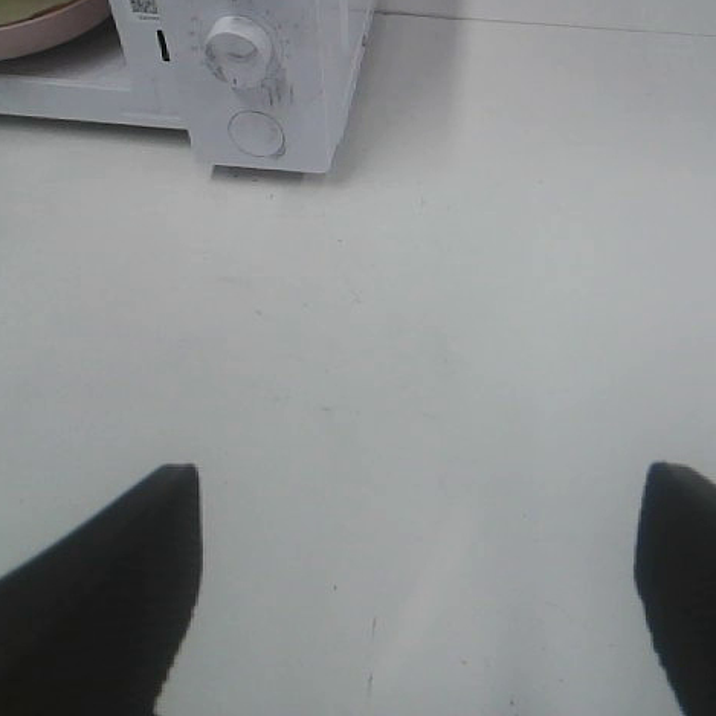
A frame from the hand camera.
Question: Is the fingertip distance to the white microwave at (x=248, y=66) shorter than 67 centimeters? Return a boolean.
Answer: True

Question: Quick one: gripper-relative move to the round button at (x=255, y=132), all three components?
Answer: 10.1 centimeters left, 0.9 centimeters up, 40.9 centimeters forward

